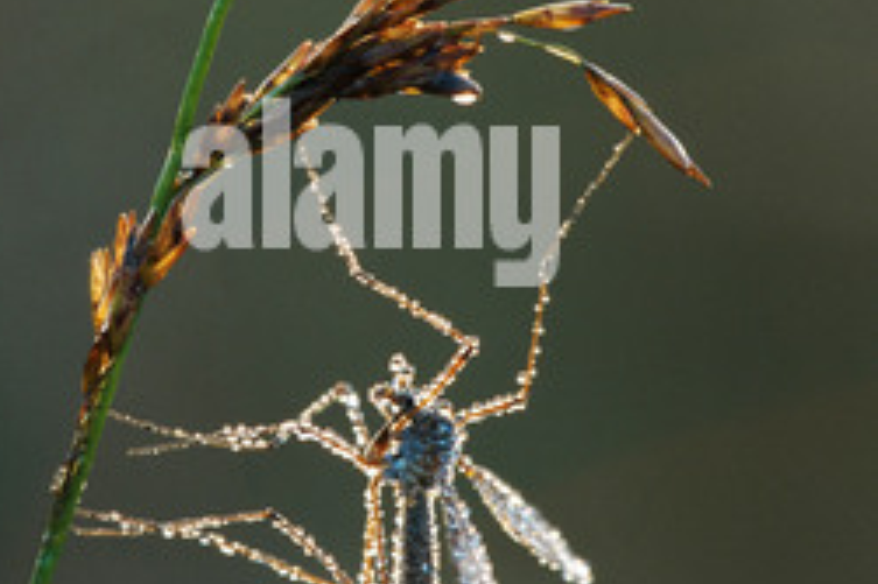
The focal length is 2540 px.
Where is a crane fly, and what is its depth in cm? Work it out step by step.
Position in the image: (393, 477)
Endpoints: (281, 575), (631, 141)
Apparent span = √((631 - 281)² + (575 - 141)²) = 558 px
Physical span ≈ 2.3 cm
Distance = focal length × physical span / apparent span = 2540 × 2.3 / 558 = 10.5 cm
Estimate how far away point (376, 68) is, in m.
0.07
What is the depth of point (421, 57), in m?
0.07
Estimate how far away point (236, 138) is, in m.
0.07
